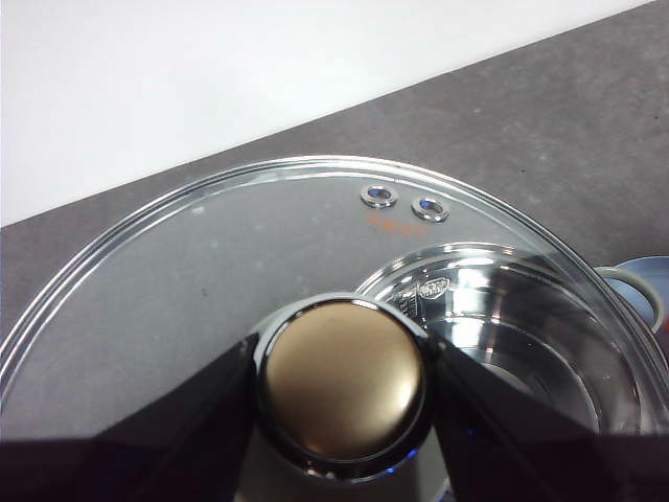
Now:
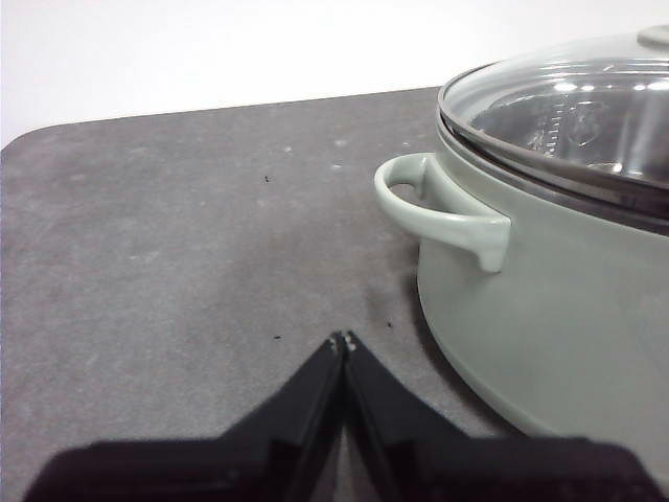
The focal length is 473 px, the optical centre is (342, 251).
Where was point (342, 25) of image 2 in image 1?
[239, 98]
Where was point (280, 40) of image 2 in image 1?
[185, 123]
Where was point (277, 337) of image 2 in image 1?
hidden
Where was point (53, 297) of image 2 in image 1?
hidden
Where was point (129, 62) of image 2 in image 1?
[47, 174]
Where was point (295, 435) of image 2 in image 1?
on the gripper
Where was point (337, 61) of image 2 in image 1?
[242, 127]
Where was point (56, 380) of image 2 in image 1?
out of view
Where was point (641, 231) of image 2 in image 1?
out of view
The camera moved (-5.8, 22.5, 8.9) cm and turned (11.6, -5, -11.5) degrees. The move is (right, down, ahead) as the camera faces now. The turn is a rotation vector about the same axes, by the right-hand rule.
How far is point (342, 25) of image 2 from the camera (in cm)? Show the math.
Same point in image 1: (239, 98)
Lens distortion: small
With the camera's turn undone = (239, 98) rotated by (-11.6, 5, 11.5) degrees = (306, 187)
Parallax in y = 187 - 25 = 162 px
Pixels from centre = 187 - 251 = -64 px
Depth = (focal length · move down - pixels from centre · move ahead) / parallax = (473 · 22.5 - (-64) · 8.9) / 162 = (10642.5 - (-569.6)) / 162 = 11212.1 / 162 = 69.2 cm
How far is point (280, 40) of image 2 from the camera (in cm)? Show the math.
Same point in image 1: (185, 123)
Lens distortion: small
With the camera's turn undone = (185, 123) rotated by (-11.6, 5, 11.5) degrees = (252, 200)
Parallax in y = 200 - 40 = 160 px
Pixels from centre = 200 - 251 = -51 px
Depth = (focal length · move down - pixels from centre · move ahead) / parallax = (473 · 22.5 - (-51) · 8.9) / 160 = (10642.5 - (-453.9)) / 160 = 11096.4 / 160 = 69.4 cm
